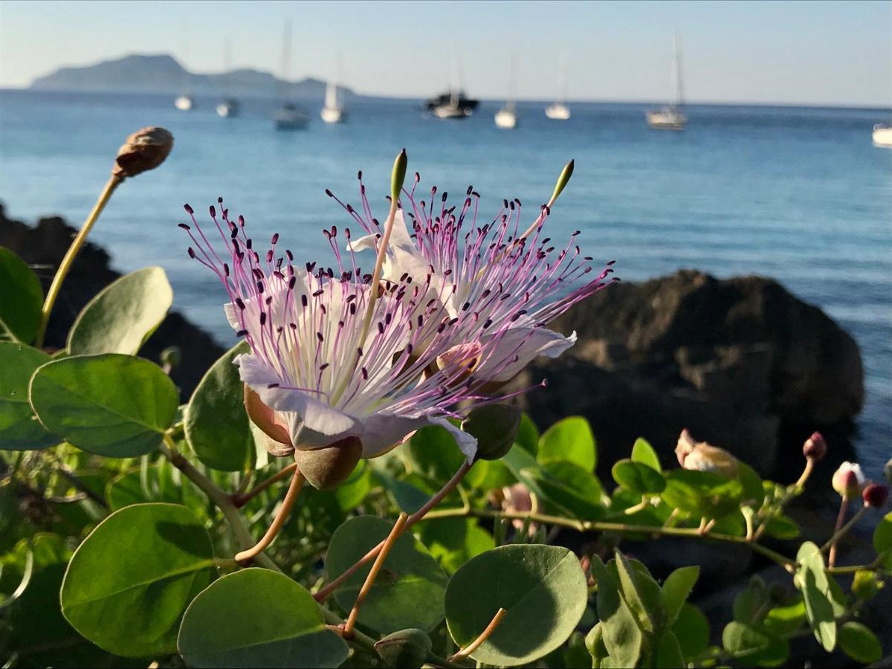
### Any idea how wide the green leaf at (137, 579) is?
4.2 cm.

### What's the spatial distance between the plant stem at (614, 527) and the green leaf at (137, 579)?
17.6 cm.

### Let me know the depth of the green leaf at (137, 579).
35.5 cm.

